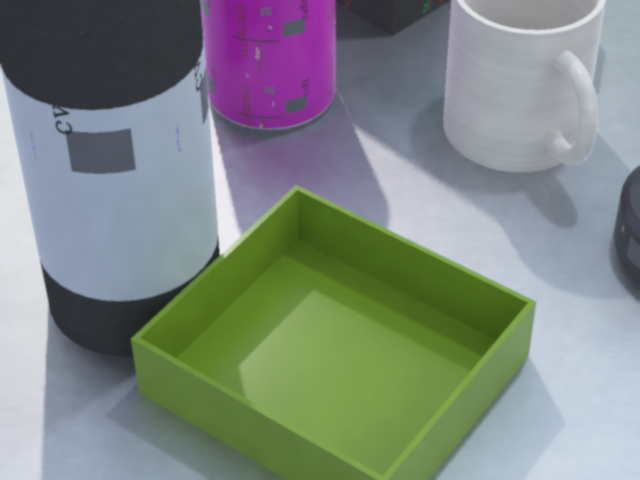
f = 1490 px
(1) quick check: the tray at pixel (x=334, y=347) or the spot at (x=437, y=56) closer to cam?
Solution: the tray at pixel (x=334, y=347)
(2) Find the real distance, not the image one, between the spot at (x=509, y=51) and the spot at (x=434, y=332).
Solution: about 0.150 meters
(3) What's the distance to the mug at pixel (x=522, y=81) from the camera position?
Solution: about 0.768 meters
(4) Does the spot at (x=434, y=332) fall at a range of less than 0.38 meters from the camera? Write 1 for yes and 0 for no.
Solution: 0
(5) Need the camera-distance difference: the spot at (x=232, y=199) minus the spot at (x=235, y=414).
Solution: about 0.138 meters
